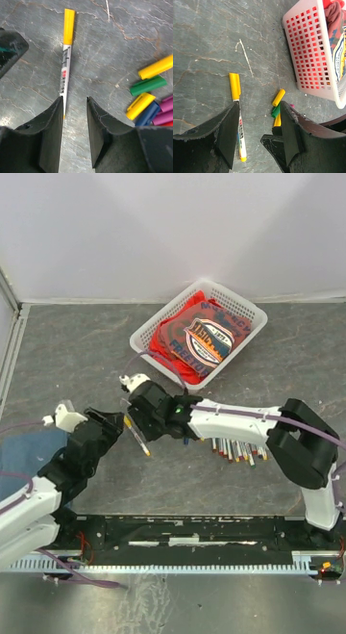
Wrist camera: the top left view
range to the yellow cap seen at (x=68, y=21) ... 7 inches.
